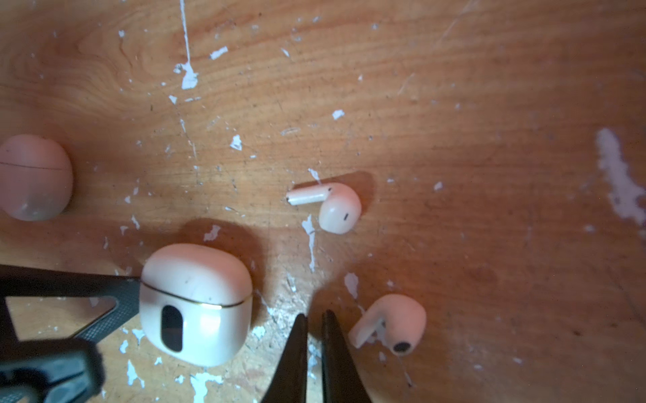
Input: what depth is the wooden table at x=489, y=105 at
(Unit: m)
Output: 0.080 m
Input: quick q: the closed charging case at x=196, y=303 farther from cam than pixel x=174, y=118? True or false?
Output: false
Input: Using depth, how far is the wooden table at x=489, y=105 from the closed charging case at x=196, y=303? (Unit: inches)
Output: 5.2 in
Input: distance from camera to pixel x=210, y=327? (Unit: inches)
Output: 3.7 in
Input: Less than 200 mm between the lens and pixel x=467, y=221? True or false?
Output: true
